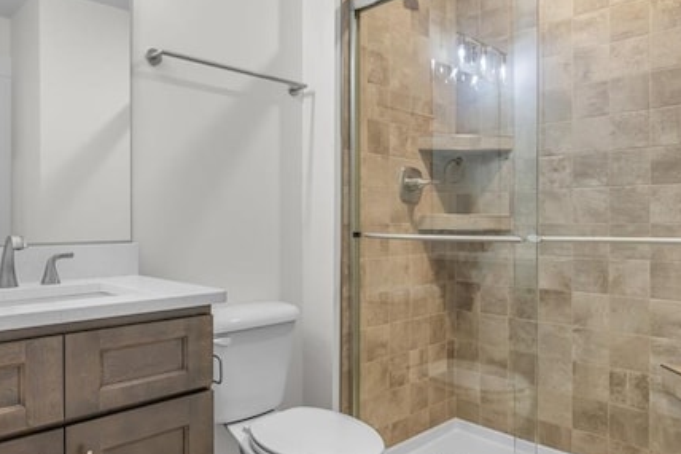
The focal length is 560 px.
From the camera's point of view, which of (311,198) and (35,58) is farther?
(311,198)

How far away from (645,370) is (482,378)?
2.20 feet

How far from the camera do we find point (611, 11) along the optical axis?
2290 millimetres

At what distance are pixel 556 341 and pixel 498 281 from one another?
616mm

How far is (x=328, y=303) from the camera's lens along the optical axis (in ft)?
7.30

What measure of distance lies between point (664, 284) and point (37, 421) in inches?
85.3

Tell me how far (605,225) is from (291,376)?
1.44 meters

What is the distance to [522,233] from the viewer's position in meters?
1.87

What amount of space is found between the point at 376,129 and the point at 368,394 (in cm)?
108

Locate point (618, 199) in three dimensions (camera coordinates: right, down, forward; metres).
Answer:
(1.14, -0.11, 2.28)

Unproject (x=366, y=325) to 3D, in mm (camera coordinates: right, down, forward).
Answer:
(108, 405, 2286)

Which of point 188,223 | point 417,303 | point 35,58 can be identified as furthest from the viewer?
point 417,303

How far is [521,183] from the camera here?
1892 millimetres

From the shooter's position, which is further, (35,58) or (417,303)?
(417,303)

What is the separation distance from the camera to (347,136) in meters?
2.27

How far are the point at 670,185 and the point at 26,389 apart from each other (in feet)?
7.28

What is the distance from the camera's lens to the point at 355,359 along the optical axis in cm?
228

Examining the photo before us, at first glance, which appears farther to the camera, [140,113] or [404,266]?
[404,266]

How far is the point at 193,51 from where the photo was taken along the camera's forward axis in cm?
197

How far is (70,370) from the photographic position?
1.14 m

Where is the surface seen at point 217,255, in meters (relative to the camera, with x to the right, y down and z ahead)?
(-0.45, 0.11, 2.04)

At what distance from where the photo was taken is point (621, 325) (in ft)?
7.52

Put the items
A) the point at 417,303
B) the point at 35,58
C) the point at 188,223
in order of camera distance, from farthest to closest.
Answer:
the point at 417,303, the point at 188,223, the point at 35,58
